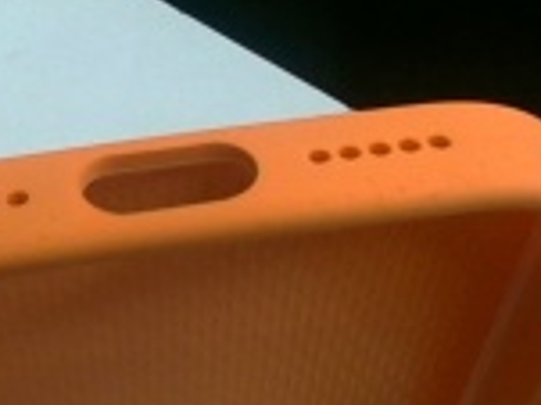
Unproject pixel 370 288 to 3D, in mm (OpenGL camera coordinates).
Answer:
(9, -8, -77)

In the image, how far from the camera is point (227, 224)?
62 millimetres

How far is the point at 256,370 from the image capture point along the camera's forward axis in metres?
0.08

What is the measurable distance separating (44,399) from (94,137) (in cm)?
28.9

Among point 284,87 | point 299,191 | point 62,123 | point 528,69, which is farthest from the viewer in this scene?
point 528,69

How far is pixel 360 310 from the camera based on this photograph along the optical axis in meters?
0.08

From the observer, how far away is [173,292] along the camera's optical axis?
71 mm

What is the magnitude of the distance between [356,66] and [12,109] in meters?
0.78

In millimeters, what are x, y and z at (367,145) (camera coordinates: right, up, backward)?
(8, 5, -69)

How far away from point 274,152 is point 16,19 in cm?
37.9

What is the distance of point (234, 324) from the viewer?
0.08 m

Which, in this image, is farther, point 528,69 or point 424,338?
point 528,69

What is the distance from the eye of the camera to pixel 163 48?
1.468ft

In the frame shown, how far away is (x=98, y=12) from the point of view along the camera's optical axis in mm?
451

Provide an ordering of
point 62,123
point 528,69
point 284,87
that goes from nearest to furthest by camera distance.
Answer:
point 62,123 < point 284,87 < point 528,69

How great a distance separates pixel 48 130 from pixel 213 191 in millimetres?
294

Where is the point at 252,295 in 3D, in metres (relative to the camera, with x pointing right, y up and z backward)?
(-0.002, -0.009, -0.074)

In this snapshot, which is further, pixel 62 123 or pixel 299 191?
pixel 62 123

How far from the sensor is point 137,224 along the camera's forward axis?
6.1cm

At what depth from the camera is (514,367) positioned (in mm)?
86

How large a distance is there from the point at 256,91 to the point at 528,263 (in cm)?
38.0

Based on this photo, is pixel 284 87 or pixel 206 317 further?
pixel 284 87

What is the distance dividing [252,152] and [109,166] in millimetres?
12
